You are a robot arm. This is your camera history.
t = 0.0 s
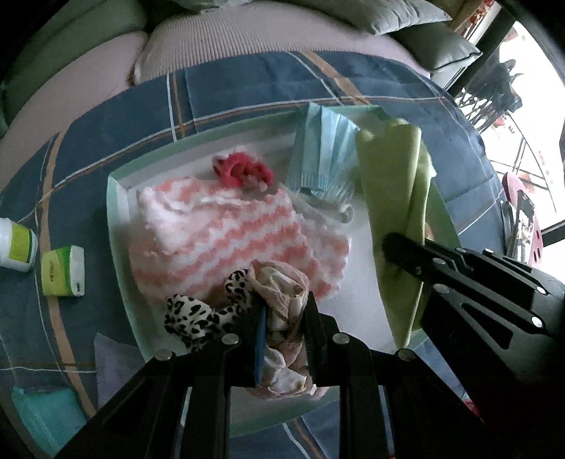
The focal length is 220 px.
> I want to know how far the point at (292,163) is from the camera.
~0.165 meters
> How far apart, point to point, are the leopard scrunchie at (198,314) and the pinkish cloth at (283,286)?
~0.047 meters
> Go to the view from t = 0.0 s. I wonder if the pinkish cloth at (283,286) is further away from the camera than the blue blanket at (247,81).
no
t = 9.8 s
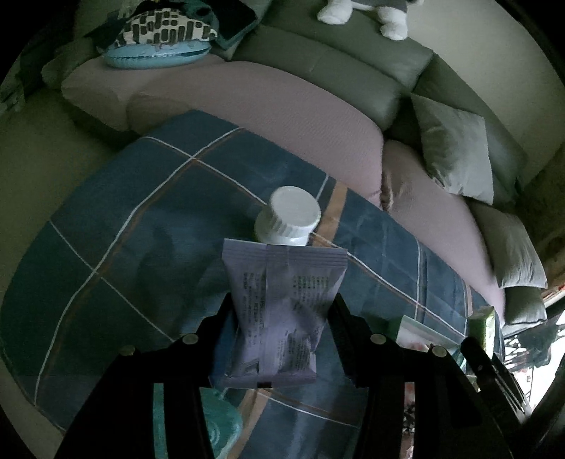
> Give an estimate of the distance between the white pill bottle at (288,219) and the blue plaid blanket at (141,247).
~0.175 meters
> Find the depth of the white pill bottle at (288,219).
~0.188 meters
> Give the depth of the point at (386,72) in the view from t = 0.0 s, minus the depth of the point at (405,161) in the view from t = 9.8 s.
-0.353 meters
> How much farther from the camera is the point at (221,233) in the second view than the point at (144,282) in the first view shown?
0.144 meters
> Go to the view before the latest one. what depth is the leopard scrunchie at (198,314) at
~0.103 meters
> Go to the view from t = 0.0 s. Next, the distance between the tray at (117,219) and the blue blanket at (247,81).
~0.222 meters
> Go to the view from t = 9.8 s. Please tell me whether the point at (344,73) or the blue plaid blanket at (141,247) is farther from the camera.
the point at (344,73)
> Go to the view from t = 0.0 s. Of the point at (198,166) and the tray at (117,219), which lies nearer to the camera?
the tray at (117,219)
